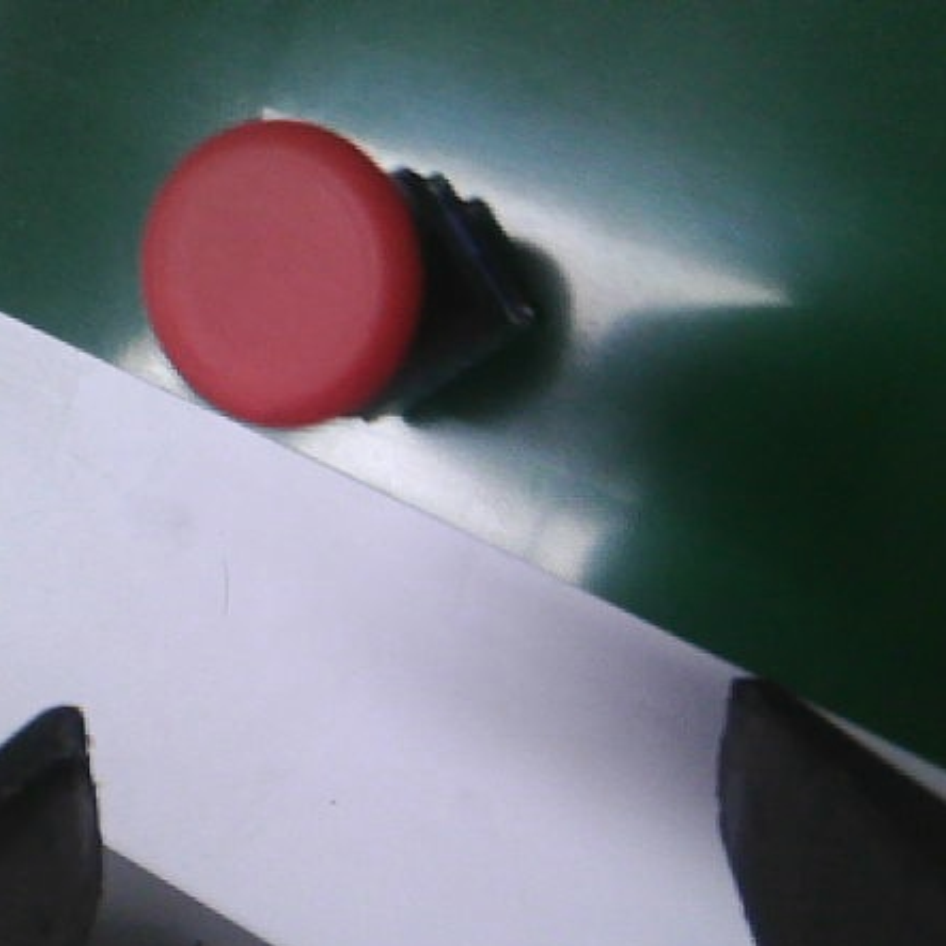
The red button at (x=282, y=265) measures 0.036 m across.
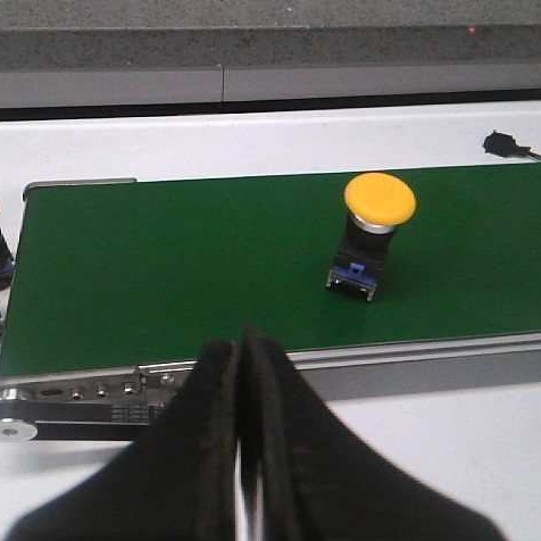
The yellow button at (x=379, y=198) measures 0.038 m across.
